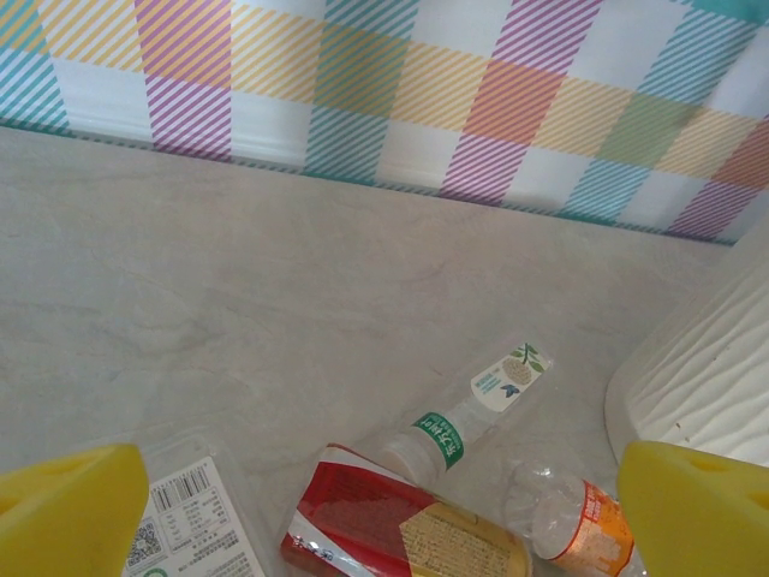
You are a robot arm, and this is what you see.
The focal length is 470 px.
[INFO] the red bottle @ <361, 523> forward separation from fingertips along the gripper's axis: 4.3 inches
[INFO] gripper-frame in-plane end effector move to the red bottle @ <361, 523>: Left 0.4 inches; down 6.3 inches
[INFO] Vertical direction from the gripper axis to the barcoded pack @ <192, 523> in wrist view: Down
[INFO] the white-label bottle @ <481, 403> depth along approach from the fingertips: 7.9 inches
[INFO] L/R offset from the fingertips to the small orange bottle @ <577, 523>: Right 5.0 inches
[INFO] remaining TCP advance to the small orange bottle @ <577, 523>: 5.3 inches
[INFO] sideways offset of the white-label bottle @ <481, 403> from fingertips: Right 2.9 inches
